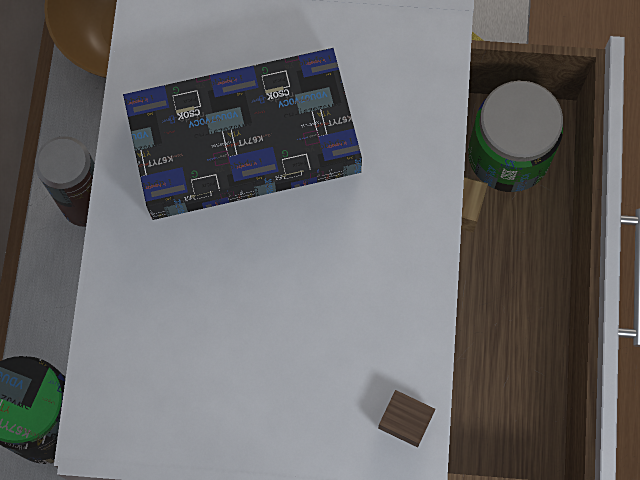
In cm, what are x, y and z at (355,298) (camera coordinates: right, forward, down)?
(2.8, 106.6, 4.7)

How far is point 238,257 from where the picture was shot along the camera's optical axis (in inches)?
42.40

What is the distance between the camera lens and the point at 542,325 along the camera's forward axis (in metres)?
1.199

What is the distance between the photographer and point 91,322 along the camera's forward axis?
1064 millimetres

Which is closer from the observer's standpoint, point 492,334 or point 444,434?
point 444,434

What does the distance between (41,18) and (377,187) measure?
143.7 centimetres

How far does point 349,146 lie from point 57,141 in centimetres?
34.9

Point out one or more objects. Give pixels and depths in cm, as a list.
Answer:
- can (67,176): 126.9 cm

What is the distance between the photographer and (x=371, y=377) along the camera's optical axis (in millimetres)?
1048

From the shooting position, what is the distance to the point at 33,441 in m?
1.208

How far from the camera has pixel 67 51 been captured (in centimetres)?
140.3

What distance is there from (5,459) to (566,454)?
55.2cm

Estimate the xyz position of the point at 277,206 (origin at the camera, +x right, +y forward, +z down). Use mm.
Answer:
(-35, 1088, -27)

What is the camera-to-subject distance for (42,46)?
238.4 centimetres

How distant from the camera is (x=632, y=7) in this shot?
7.843 feet

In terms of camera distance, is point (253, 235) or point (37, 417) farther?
point (37, 417)

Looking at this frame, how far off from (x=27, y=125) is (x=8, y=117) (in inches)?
4.71

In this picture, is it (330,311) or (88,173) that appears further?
(88,173)
